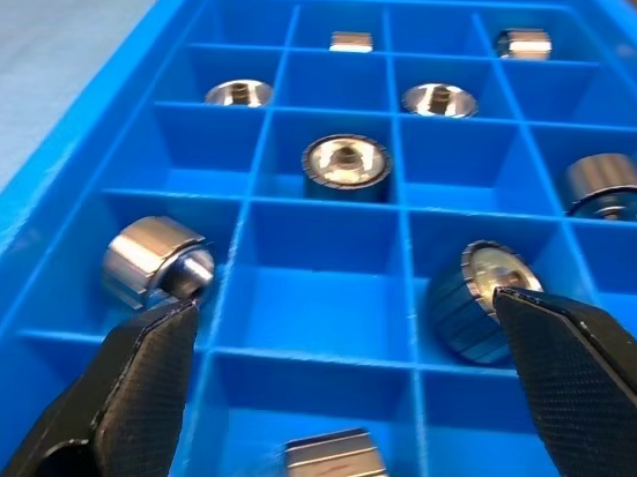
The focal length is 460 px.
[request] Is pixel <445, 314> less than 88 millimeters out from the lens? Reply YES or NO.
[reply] NO
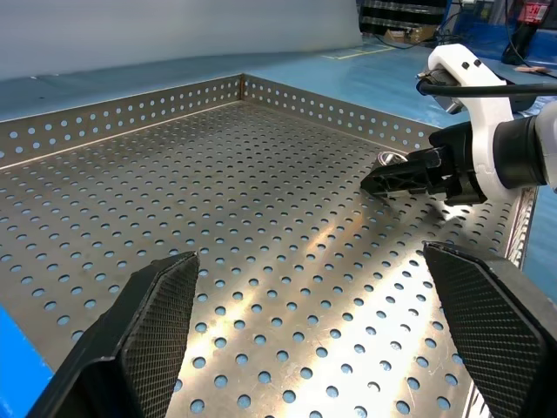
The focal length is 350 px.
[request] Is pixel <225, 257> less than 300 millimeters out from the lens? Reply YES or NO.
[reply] YES
